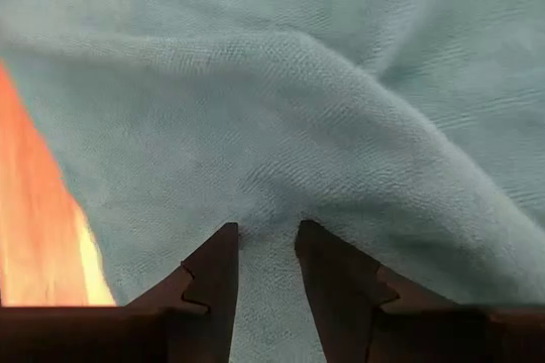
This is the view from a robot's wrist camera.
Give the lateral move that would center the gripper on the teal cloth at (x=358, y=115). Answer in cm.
2.3 to the right
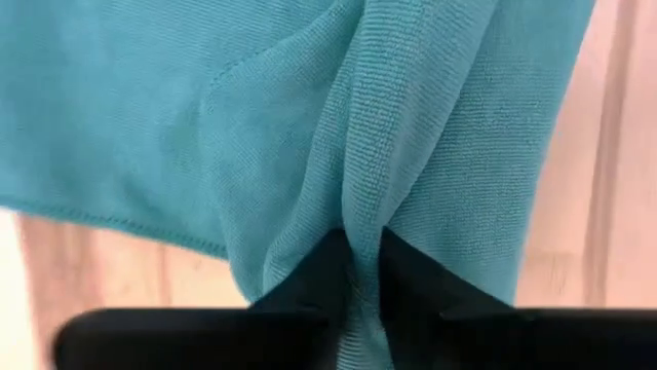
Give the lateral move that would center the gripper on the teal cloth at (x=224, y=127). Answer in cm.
4.7 to the left
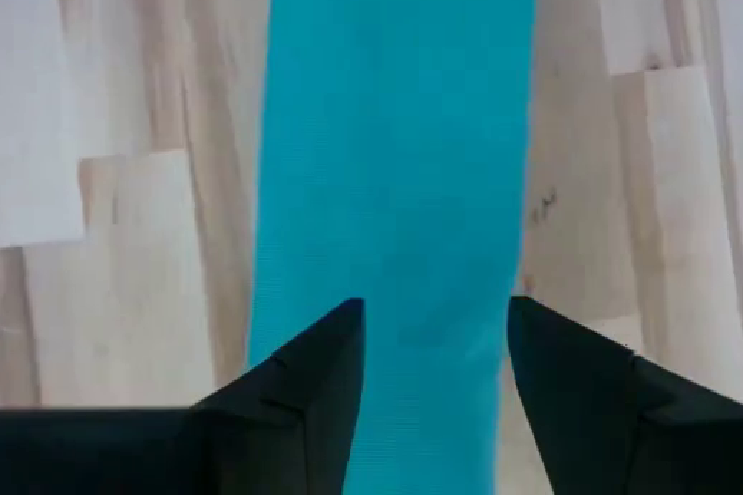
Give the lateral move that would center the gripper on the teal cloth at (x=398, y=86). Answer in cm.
1.1 to the left
